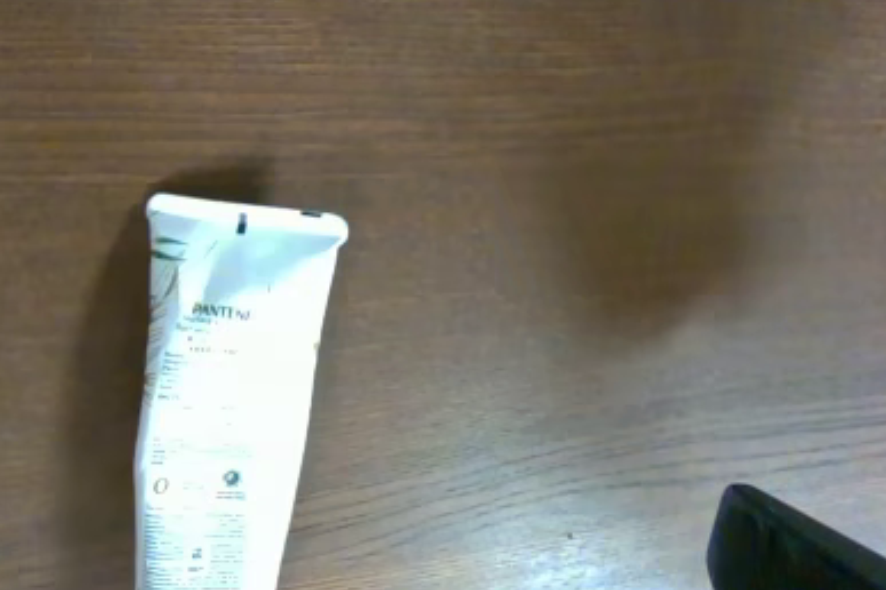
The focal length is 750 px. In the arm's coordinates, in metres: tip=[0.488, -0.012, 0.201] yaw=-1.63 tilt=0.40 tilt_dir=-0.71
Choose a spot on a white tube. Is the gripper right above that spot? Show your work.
White tube: pixel (243, 259)
Going straight down, the gripper lands at: (221, 296)
Offset right in the picture ~ 0.008 m
Offset up in the picture ~ 0.013 m
Picture right, in the arm's axes = (cos(yaw), sin(yaw)) = (cos(-1.63), sin(-1.63)) = (-0.059, -0.998)
Picture up, in the arm's axes = (-sin(yaw), cos(yaw)) = (0.998, -0.059)
Move = offset right * picture right + offset up * picture up = 0.008 * (-0.059, -0.998) + 0.013 * (0.998, -0.059) = (0.013, -0.009) m
Target = tip + move = (0.488, -0.012) + (0.013, -0.009) = (0.501, -0.021) m
Distance to move = sqrt(0.013**2 + (-0.009)**2) = 0.016 m
Lined up (within 0.02 m)? 0.016 < 0.02, so yes
